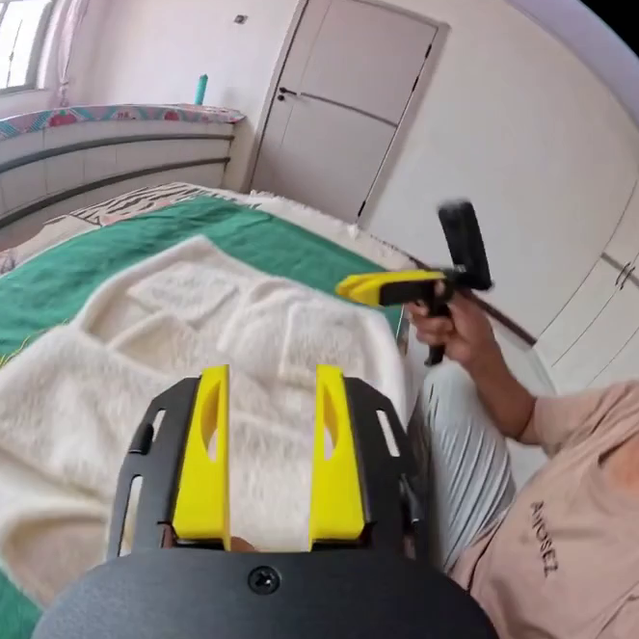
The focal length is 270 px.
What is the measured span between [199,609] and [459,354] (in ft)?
1.139

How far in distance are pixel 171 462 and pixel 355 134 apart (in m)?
2.794

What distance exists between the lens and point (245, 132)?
2.335 m

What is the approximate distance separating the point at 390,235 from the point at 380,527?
280.8 cm

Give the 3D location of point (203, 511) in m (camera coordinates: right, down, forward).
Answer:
(-0.029, 0.049, 0.054)

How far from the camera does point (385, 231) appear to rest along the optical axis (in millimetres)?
2634

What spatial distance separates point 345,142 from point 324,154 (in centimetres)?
23.1

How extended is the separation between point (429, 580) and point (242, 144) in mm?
3085

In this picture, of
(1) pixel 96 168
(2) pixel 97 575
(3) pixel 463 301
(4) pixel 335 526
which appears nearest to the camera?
(2) pixel 97 575

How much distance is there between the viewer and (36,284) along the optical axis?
40.5 cm

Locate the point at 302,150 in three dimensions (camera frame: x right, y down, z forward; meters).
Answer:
(-0.106, -1.623, 2.389)

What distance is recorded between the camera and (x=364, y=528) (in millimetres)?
58

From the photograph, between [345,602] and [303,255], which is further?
[303,255]

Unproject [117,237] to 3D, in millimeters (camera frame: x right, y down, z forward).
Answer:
(-565, -267, 635)

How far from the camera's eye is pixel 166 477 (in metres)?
0.060

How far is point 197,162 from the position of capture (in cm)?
205.4

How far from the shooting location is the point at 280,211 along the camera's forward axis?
1133 millimetres

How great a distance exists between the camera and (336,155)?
2.360 meters

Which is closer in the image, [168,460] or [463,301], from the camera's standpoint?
[168,460]

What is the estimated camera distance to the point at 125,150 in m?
1.264

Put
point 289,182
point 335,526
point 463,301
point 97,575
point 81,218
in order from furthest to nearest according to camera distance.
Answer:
point 289,182 → point 81,218 → point 463,301 → point 335,526 → point 97,575

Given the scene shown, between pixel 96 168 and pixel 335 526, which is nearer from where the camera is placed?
pixel 335 526

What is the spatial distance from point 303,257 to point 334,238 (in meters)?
0.266
